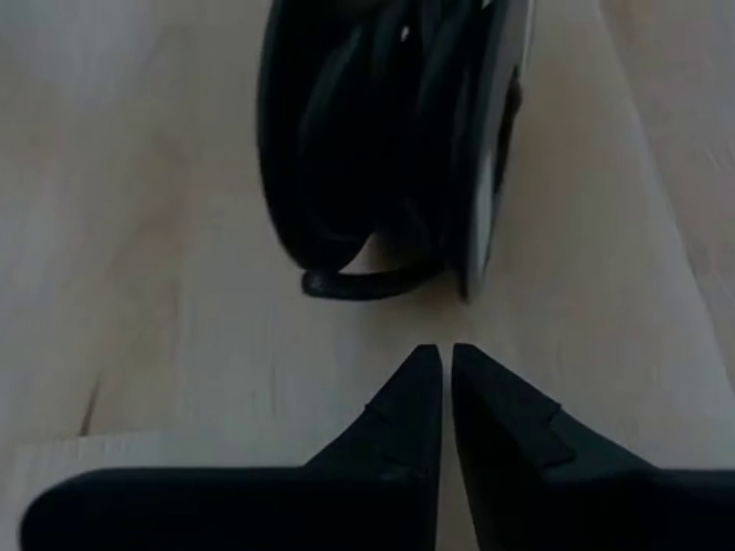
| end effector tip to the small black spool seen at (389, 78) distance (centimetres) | 6.1 |
